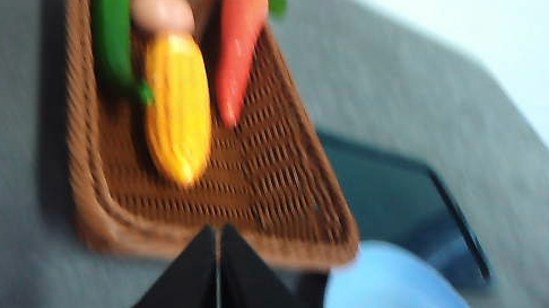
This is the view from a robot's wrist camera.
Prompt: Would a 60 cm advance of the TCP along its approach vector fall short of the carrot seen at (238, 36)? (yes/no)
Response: no

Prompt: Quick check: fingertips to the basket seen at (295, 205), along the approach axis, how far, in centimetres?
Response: 21.7

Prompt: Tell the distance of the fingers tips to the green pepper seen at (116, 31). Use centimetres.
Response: 27.8

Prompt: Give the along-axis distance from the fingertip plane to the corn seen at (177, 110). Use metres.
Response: 0.206

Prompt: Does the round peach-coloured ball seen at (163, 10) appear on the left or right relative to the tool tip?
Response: left

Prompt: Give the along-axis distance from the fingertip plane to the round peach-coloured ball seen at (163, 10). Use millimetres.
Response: 320

